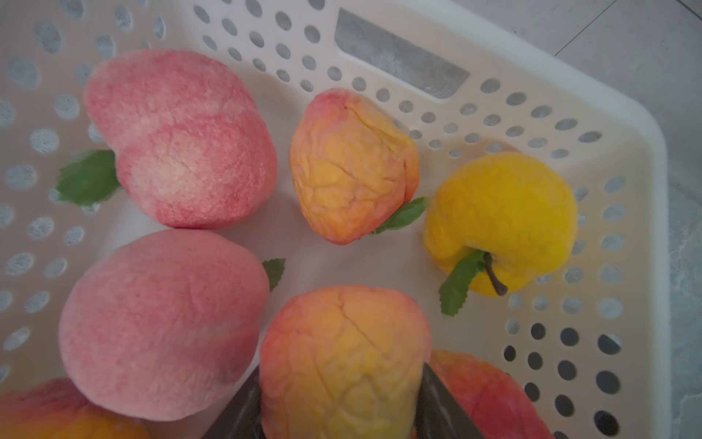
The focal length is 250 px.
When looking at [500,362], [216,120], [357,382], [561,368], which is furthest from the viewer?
[500,362]

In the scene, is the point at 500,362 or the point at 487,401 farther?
the point at 500,362

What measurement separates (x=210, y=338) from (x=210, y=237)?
0.119 ft

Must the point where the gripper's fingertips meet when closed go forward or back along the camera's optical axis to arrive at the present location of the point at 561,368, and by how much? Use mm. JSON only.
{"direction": "forward", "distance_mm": 24}

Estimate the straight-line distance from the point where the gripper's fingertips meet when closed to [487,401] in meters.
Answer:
0.060

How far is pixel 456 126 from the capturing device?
13.8cm

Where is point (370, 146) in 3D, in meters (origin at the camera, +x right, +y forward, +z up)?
(0.013, 0.110, 0.036)

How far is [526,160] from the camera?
0.120 m

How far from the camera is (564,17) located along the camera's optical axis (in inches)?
7.54

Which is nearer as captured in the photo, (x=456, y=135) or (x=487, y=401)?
(x=487, y=401)

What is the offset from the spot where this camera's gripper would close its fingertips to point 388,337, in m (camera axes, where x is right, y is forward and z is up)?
(0.015, -0.016, 0.019)

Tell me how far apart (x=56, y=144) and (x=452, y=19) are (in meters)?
0.164

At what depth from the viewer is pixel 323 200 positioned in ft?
0.383

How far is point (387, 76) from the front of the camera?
0.123m

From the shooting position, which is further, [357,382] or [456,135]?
[456,135]

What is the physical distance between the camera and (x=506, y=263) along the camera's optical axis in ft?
0.395

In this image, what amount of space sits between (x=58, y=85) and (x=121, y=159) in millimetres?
37

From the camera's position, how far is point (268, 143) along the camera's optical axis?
114 millimetres

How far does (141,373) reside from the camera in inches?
2.94

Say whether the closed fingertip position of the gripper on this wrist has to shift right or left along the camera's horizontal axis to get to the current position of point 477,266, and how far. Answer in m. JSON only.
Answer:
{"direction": "right", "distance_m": 0.069}

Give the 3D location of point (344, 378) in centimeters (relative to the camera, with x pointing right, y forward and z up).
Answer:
(0.1, 7.1, -3.9)

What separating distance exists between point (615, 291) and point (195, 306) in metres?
0.173

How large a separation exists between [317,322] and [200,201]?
0.063 m

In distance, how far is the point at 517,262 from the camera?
117 millimetres

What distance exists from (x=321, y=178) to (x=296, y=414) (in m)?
0.083

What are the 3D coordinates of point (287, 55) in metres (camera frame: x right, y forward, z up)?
(-0.027, 0.125, 0.083)

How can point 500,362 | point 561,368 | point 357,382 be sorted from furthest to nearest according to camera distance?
point 500,362, point 561,368, point 357,382
